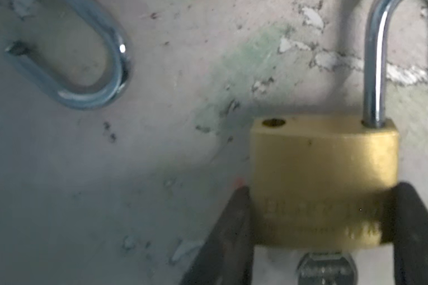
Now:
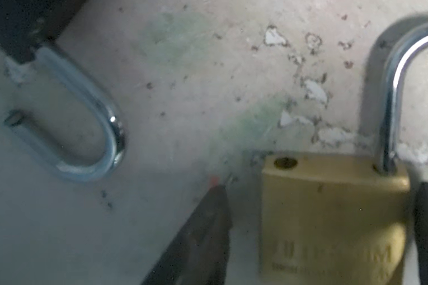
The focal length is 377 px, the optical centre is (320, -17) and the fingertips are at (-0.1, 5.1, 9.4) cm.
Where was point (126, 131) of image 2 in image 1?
[131, 61]
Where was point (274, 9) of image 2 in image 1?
out of view
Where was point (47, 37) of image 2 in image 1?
out of view
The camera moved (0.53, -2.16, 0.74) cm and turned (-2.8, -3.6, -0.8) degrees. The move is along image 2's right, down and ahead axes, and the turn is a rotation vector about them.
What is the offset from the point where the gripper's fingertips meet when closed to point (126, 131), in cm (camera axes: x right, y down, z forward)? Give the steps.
Same point in image 1: (131, 61)
Lens distortion: small
Corrected for the turn = (131, 61) rotated by (2.8, 3.6, 0.8) degrees = (160, 38)
Disparity in y = 38 - 131 = -93 px
Pixels from centre = 38 - (-17) = 55 px
Depth = (focal length * move down - pixels from centre * move ahead) / disparity = (377 * (-2.16) - 55 * 0.74) / (-93) = (-814.32 - 40.7) / (-93) = -855.02 / (-93) = 9.2 cm
Right of the camera: about -4.7 cm
Down from the camera: about 3.3 cm
From the fingertips = (right, down, depth) - fingertips = (-4.7, 3.3, 9.2) - (-0.1, 5.1, 9.4) = (-4.6, -1.8, -0.2) cm
Between the fingers? maybe
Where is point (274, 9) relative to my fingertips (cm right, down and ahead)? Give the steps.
Same point in image 1: out of view, so can't triangulate
Depth: about 9.3 cm
Right of the camera = (x - centre x) * depth / focal length = (274 - 320) * 9.3 / 377 = -1.1 cm
Down from the camera = (y - centre y) * depth / focal length = (9 - (-17)) * 9.3 / 377 = 0.6 cm
From the fingertips = (right, down, depth) - fingertips = (-1.1, 0.6, 9.3) - (-0.1, 5.1, 9.4) = (-1.0, -4.5, -0.1) cm
Between the fingers? no
